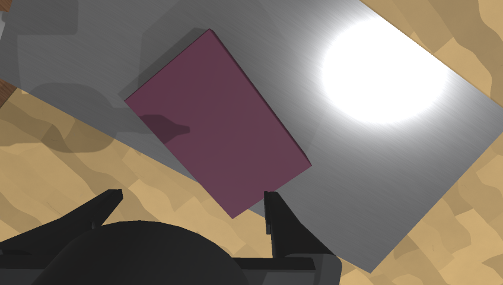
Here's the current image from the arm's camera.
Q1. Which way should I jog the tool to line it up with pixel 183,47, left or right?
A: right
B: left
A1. B

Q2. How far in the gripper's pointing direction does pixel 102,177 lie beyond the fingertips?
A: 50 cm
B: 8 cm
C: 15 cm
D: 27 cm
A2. C

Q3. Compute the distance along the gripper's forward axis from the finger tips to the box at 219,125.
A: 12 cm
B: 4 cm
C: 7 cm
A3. A

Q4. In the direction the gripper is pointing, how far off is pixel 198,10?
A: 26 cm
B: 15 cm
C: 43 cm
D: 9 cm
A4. B

